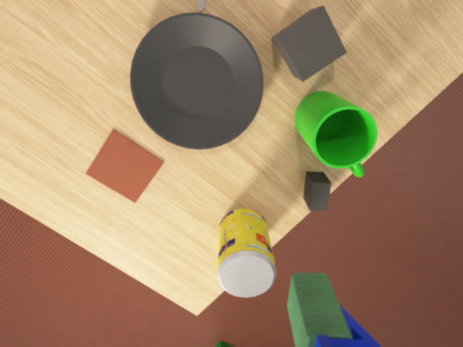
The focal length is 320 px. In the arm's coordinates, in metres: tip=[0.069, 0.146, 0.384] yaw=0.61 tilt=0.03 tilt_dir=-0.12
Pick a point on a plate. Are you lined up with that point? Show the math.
Plate: pixel (196, 81)
Where the gripper would land: (205, 89)
Gap right in the picture ≈ -0.011 m
Gap up in the picture ≈ 0.010 m
Picture right, in the arm's axes = (cos(yaw), sin(yaw)) = (cos(0.61), sin(0.61)) = (0.820, 0.573)
Picture up, in the arm's axes = (-sin(yaw), cos(yaw)) = (-0.573, 0.820)
Move = gap right × picture right + gap up × picture up = -0.011 × (0.820, 0.573) + 0.010 × (-0.573, 0.820) = (-0.015, 0.002) m
Target = tip + move = (0.069, 0.146) + (-0.015, 0.002) = (0.054, 0.148) m
Length of the move = √((-0.015)² + 0.002²) = 0.015 m
Lined up (within 0.02 m)? 0.015 < 0.02, so yes
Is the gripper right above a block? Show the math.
Block: pixel (309, 43)
Where the gripper would land: (205, 89)
Gap right in the picture ≈ 0.114 m
Gap up in the picture ≈ 0.060 m
Picture right, in the arm's axes = (cos(yaw), sin(yaw)) = (cos(0.61), sin(0.61)) = (0.820, 0.573)
Picture up, in the arm's axes = (-sin(yaw), cos(yaw)) = (-0.573, 0.820)
Move = gap right × picture right + gap up × picture up = 0.114 × (0.820, 0.573) + 0.060 × (-0.573, 0.820) = (0.059, 0.115) m
Target = tip + move = (0.069, 0.146) + (0.059, 0.115) = (0.128, 0.261) m
Length of the move = √(0.059² + 0.115²) = 0.129 m
Lined up (within 0.02 m)? 0.129 ≥ 0.02, so no
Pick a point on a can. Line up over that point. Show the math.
Can: pixel (245, 254)
Where the gripper would land: (205, 89)
Gap right in the picture ≈ 0.057 m
Gap up in the picture ≈ -0.174 m
Picture right, in the arm's axes = (cos(yaw), sin(yaw)) = (cos(0.61), sin(0.61)) = (0.820, 0.573)
Picture up, in the arm's axes = (-sin(yaw), cos(yaw)) = (-0.573, 0.820)
Move = gap right × picture right + gap up × picture up = 0.057 × (0.820, 0.573) + (-0.174) × (-0.573, 0.820) = (0.146, -0.110) m
Target = tip + move = (0.069, 0.146) + (0.146, -0.110) = (0.215, 0.036) m
Length of the move = √(0.146² + (-0.110)²) = 0.183 m
Already lined up (within 0.02 m)? 0.183 ≥ 0.02, so no
